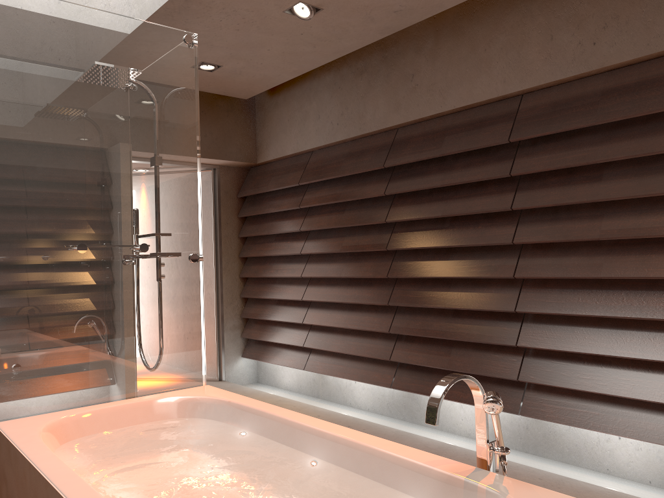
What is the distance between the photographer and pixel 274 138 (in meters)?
5.10

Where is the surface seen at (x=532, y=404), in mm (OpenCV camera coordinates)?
(1095, 847, 3136)

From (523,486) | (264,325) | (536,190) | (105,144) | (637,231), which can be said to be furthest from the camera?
(264,325)

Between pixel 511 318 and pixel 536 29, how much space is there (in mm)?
1608

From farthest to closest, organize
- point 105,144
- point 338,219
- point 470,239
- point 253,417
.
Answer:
1. point 338,219
2. point 470,239
3. point 105,144
4. point 253,417

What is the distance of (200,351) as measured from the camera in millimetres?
2750

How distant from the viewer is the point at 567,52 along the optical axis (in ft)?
9.88

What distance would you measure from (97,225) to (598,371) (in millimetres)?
2478

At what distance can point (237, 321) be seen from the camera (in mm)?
5416

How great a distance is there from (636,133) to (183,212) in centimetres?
219

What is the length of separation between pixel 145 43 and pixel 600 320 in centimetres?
258

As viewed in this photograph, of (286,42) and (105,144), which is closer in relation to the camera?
(105,144)

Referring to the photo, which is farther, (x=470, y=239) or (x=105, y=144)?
(x=470, y=239)

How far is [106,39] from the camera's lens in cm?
252

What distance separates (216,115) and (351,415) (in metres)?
2.80

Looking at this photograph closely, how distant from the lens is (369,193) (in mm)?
4075

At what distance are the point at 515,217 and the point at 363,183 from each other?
1.27 metres

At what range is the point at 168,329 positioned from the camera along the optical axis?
265 centimetres

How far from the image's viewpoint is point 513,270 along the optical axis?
3.20 metres

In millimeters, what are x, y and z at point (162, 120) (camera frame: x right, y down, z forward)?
(-787, -595, 2670)

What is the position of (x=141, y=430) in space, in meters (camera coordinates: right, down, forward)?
(-0.77, 0.73, 2.32)

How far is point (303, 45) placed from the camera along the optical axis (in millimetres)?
3789

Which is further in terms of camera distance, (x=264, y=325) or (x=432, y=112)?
(x=264, y=325)
